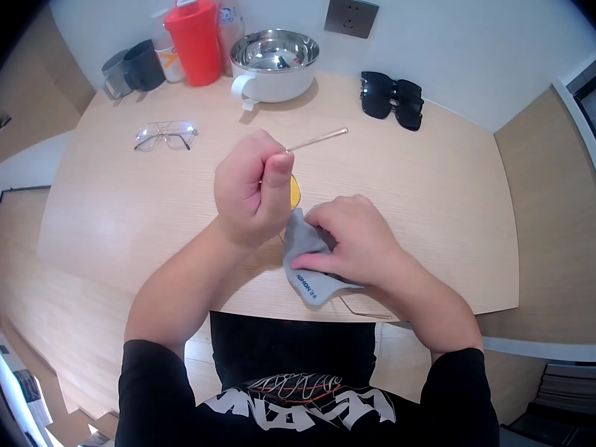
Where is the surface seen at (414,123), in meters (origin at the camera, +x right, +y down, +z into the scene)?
(0.243, -0.217, 0.408)

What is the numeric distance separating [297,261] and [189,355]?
102.1cm

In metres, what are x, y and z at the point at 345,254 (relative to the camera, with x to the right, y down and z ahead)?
(0.051, 0.033, 0.240)

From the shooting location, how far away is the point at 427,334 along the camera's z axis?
0.835ft

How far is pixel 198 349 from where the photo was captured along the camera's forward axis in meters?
0.926

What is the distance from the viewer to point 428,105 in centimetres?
41.4

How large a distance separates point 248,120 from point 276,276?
0.894 ft

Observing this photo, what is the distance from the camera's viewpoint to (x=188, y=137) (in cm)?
34.9

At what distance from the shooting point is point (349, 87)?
42.1 cm

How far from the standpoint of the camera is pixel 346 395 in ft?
0.806

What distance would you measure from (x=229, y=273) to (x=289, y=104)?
32.2 cm

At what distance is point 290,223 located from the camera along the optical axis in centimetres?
25.8

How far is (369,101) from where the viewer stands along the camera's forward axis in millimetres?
405

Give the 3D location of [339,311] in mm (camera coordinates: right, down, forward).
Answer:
(59, 126, 310)

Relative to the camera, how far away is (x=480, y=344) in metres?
0.236
